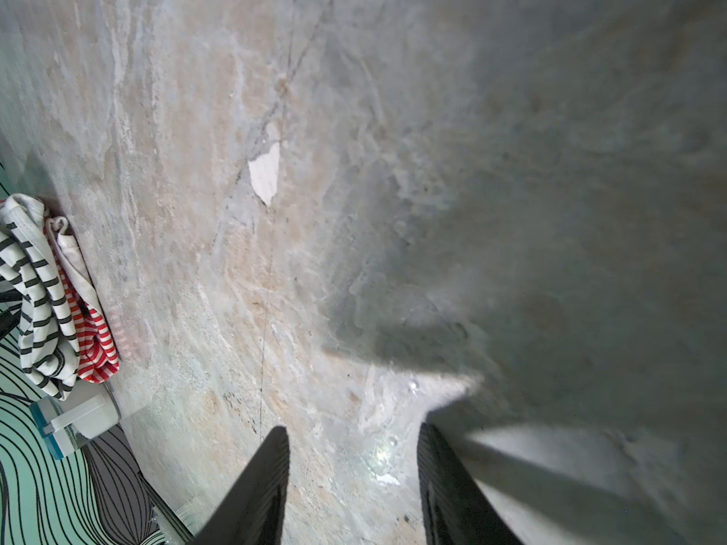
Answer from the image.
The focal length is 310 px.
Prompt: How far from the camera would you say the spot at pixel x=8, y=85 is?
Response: ~25.3 centimetres

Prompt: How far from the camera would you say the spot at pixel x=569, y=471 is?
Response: ~7.3 centimetres

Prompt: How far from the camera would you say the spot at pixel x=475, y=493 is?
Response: ~6.6 centimetres

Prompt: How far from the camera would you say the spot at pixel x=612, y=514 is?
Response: ~7.1 centimetres

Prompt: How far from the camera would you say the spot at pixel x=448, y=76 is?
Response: ~6.1 centimetres

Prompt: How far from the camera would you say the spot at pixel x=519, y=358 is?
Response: ~7.1 centimetres

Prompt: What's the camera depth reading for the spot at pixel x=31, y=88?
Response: ~21.9 centimetres

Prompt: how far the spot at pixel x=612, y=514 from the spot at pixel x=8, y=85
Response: ~45.6 centimetres

